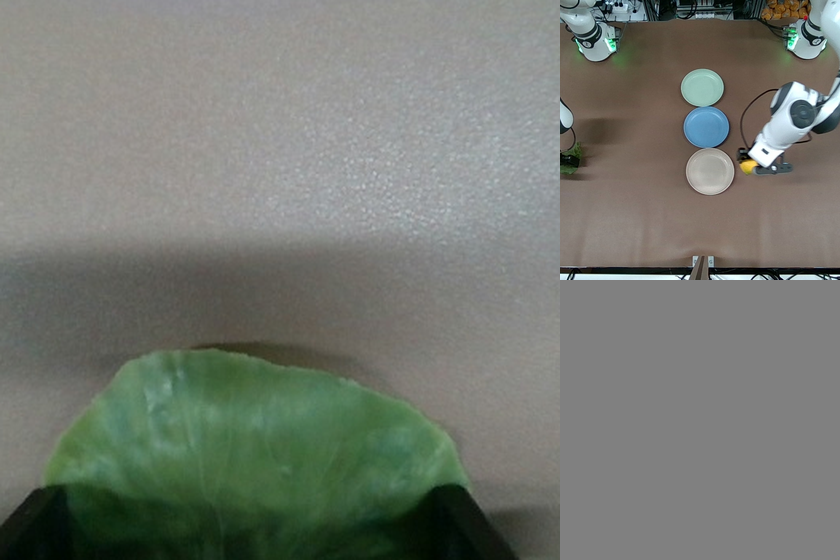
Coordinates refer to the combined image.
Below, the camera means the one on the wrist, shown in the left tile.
- Distance between end-effector fingertips and the lettuce located at (251, 502), in cm? Roughly is fine.
- 4 centimetres
